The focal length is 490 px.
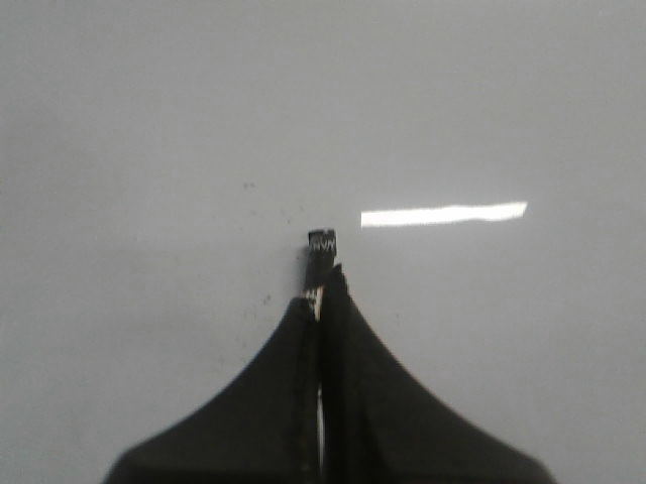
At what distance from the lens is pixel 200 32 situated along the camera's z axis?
387 mm

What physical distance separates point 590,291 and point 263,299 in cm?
25.0

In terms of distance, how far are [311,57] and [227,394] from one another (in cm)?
34.4

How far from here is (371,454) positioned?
0.213ft

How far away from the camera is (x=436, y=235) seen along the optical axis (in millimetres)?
383

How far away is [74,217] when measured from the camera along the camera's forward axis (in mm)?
387

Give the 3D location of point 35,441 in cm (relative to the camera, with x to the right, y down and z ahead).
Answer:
(-22.2, 17.1, 38.4)

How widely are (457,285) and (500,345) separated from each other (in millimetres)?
55

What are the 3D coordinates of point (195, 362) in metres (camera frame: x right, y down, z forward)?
(-0.099, 0.110, 0.384)

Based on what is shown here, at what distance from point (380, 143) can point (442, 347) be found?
6.48 inches

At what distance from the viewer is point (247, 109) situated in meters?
0.387

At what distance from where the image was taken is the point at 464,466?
0.058m

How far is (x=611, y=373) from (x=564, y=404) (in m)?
0.042

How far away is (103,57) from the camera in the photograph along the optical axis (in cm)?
38.8

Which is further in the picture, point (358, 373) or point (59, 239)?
point (59, 239)

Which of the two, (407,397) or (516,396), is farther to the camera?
(516,396)

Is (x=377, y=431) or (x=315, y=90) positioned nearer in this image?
(x=377, y=431)

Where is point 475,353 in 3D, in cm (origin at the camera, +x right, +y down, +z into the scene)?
(11.7, 10.3, 38.2)

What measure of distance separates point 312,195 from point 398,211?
0.223ft

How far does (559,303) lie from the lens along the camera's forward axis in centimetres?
38.1

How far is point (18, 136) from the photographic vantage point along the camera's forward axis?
387 millimetres
